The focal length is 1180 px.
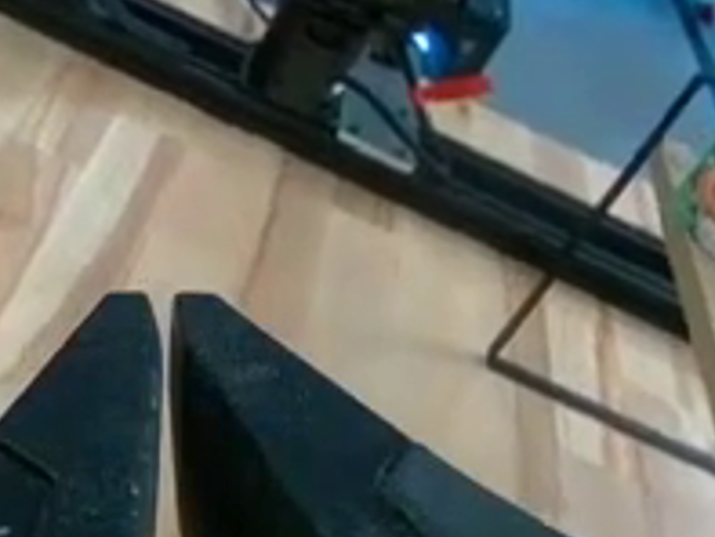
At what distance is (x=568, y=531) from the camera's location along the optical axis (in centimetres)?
57.4

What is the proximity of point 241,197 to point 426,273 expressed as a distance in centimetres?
11.1

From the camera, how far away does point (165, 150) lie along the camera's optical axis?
65.6 centimetres

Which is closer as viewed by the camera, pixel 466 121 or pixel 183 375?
pixel 183 375

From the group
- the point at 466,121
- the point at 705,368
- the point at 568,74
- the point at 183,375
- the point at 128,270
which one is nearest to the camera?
the point at 183,375

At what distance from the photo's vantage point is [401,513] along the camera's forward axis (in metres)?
0.070

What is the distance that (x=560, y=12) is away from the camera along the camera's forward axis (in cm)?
389.7

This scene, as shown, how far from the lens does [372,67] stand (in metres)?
0.773

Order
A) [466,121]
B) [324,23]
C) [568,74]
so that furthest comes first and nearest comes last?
[568,74], [466,121], [324,23]

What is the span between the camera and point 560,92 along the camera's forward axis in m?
3.338

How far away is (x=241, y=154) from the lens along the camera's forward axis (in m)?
0.691

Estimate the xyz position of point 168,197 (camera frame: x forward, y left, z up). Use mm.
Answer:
(621, 100, 37)

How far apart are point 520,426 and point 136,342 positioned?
1.767ft

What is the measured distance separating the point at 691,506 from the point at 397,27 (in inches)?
11.40

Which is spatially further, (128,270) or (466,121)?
(466,121)

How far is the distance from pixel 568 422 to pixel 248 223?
0.618ft

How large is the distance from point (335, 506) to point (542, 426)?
1.862ft

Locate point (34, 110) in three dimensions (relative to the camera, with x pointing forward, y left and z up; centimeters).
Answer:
(62.1, 17.4, 8.5)

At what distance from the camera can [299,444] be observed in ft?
0.255

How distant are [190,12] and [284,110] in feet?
0.393

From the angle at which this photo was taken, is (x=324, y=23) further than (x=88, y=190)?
Yes

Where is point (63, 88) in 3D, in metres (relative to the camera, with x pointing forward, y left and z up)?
(0.650, 0.165, 0.101)

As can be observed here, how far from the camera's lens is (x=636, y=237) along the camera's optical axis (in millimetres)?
809
